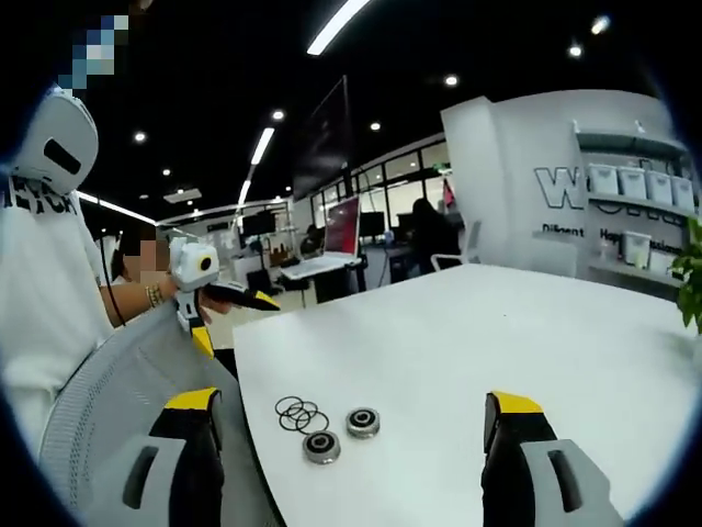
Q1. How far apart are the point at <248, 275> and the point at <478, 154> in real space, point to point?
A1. 3.74 meters

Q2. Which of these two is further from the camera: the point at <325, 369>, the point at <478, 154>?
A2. The point at <478, 154>

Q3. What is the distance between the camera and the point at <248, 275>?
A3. 3.64 meters

